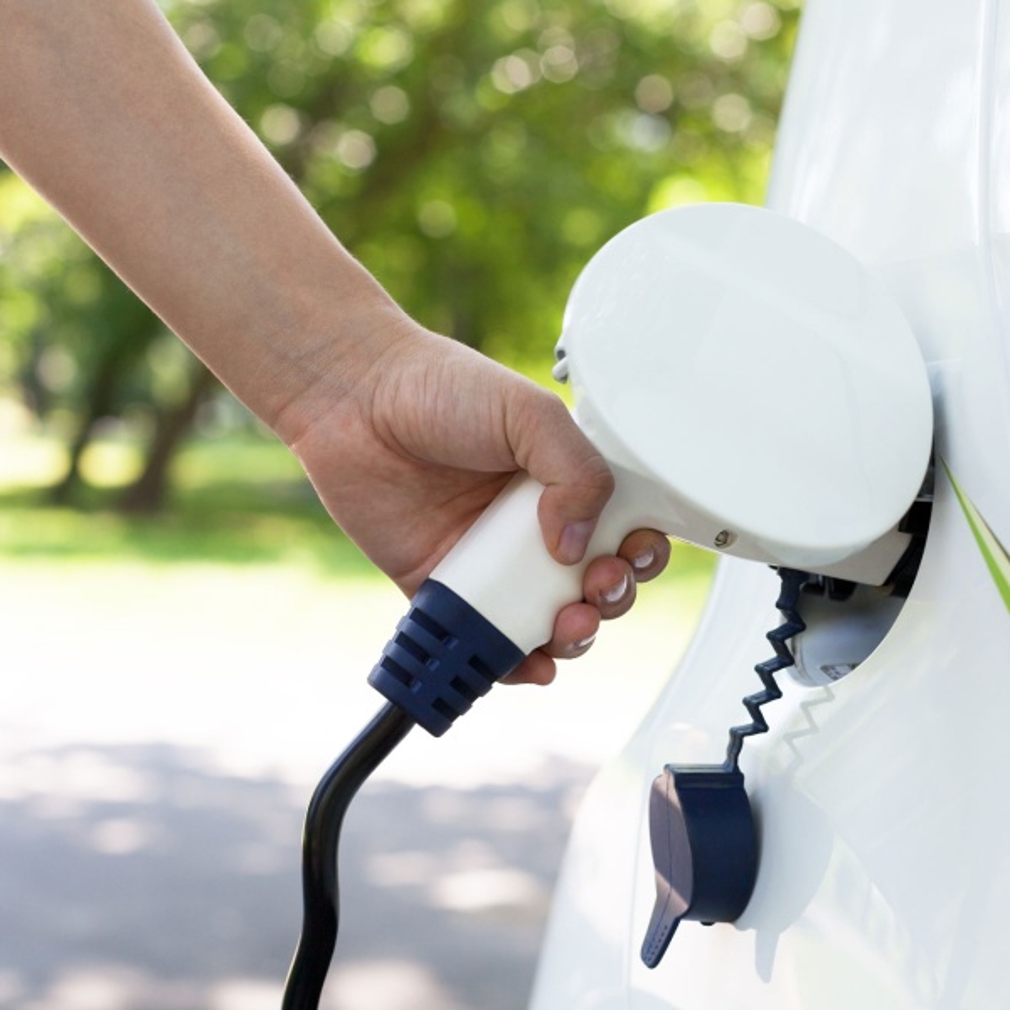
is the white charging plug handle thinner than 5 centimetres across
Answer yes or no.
no
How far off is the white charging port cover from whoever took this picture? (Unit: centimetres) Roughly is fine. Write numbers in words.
ninety-one centimetres
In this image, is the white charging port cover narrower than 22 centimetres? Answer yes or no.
yes
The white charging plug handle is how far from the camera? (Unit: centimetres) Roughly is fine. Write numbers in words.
one hundred five centimetres
